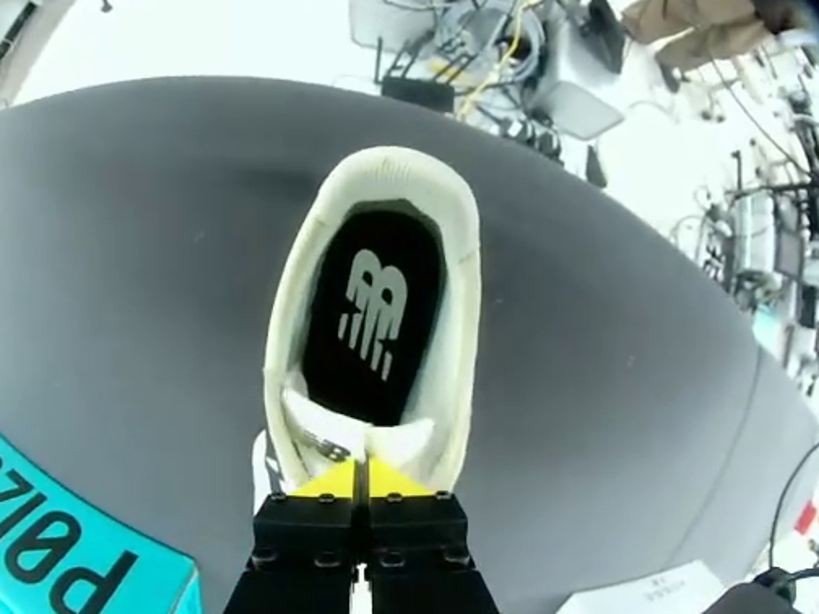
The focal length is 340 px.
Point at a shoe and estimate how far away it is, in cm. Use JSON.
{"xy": [366, 314], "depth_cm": 16.5}
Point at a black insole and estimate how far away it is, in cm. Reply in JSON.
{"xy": [381, 280], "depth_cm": 16.3}
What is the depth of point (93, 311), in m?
0.20
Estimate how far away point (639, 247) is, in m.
0.20
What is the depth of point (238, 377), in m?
0.21
